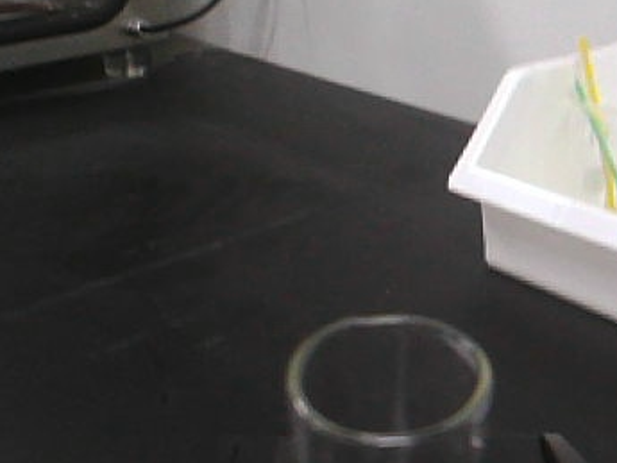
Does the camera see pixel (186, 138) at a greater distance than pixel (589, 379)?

yes

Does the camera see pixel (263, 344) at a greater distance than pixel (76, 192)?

no

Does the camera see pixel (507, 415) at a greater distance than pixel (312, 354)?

yes

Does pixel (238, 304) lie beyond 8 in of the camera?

yes

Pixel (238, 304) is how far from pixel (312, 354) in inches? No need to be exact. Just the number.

16

